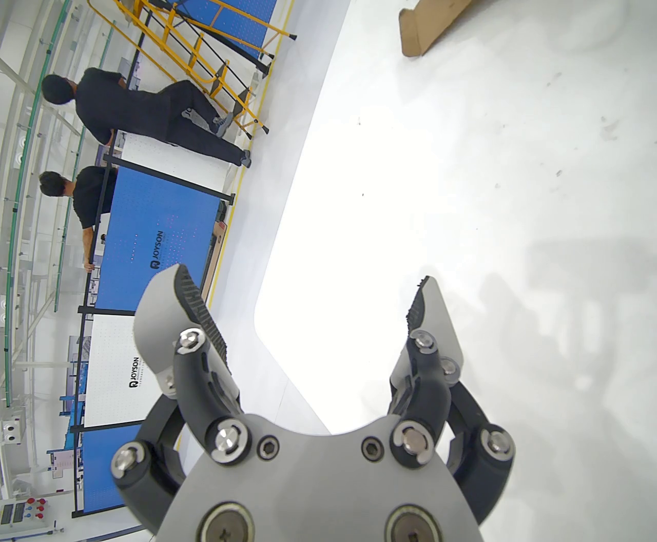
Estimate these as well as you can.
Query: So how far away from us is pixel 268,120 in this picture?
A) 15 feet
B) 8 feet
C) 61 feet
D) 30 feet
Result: B
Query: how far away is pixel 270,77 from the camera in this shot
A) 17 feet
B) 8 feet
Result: B
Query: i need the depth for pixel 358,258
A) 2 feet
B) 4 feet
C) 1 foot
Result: C
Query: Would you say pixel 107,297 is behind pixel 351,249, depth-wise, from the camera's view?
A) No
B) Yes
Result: B
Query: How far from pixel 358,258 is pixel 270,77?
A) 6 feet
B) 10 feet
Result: B
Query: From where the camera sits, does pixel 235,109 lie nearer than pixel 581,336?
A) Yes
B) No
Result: B
